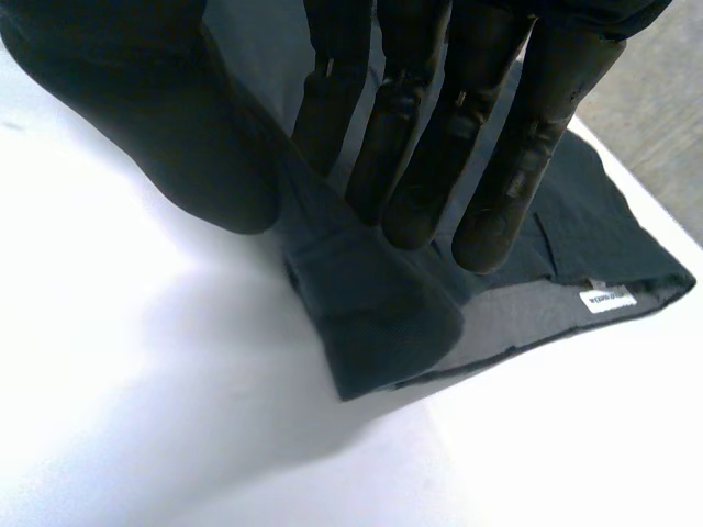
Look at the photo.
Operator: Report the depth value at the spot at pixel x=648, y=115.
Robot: 0.571 m.
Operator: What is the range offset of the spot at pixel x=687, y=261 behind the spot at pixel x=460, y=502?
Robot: 0.312 m.
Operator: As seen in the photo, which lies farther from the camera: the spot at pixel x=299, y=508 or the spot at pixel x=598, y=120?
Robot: The spot at pixel x=598, y=120.
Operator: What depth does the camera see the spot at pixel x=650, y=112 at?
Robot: 0.568 m.
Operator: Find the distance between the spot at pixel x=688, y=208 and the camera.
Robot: 0.547 m.
